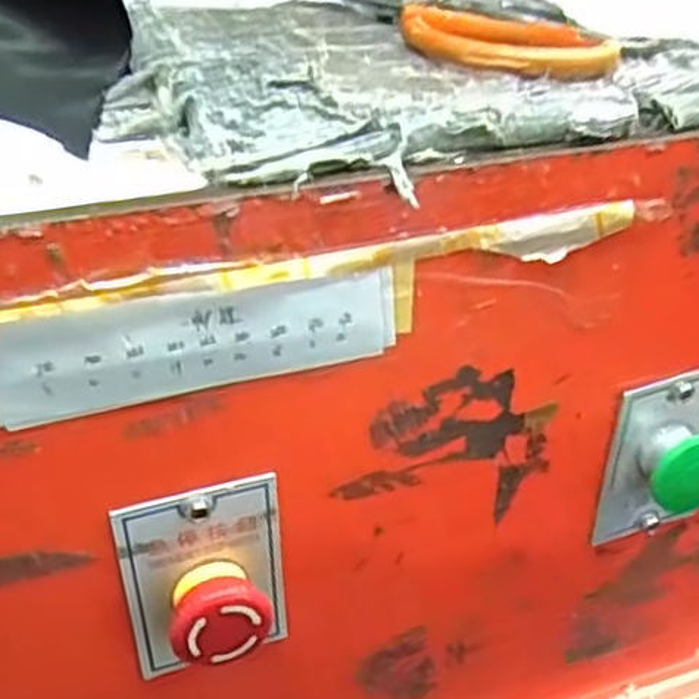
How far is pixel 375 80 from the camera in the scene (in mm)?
335

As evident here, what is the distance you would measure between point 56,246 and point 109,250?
0.049 ft

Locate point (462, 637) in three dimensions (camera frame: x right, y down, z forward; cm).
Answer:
(5.4, 13.8, 43.2)

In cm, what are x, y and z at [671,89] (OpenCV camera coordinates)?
(11.5, -9.3, 32.6)

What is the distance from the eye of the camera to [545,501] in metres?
0.40

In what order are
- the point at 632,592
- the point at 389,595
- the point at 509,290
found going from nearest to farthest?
the point at 509,290 → the point at 389,595 → the point at 632,592

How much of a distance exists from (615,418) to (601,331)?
0.05 metres

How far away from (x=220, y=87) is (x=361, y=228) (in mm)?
79

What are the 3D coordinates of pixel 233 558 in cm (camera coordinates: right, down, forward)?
(-4.5, 8.1, 35.2)

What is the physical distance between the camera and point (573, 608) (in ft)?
1.50

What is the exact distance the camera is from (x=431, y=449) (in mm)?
363

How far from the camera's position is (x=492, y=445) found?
0.37 meters

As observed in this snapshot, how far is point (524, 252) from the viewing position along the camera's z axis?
32.6 centimetres

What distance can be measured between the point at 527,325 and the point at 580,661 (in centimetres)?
23.9

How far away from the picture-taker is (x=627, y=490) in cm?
41.6

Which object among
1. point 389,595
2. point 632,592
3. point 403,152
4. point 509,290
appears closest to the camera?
point 403,152

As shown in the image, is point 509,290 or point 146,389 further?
point 509,290

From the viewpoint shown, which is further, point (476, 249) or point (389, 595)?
point (389, 595)

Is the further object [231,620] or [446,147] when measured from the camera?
[231,620]

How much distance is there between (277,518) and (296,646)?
0.09 meters

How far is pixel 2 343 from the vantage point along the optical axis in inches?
10.76

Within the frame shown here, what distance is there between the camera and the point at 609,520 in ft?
1.39

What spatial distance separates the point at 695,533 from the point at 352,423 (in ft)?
0.73
